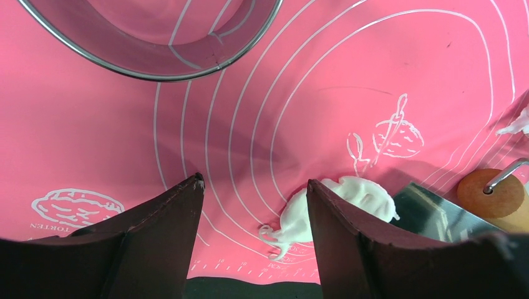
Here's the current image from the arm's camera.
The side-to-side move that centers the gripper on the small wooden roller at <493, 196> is 17cm to the right.
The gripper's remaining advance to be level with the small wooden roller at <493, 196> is 2cm.
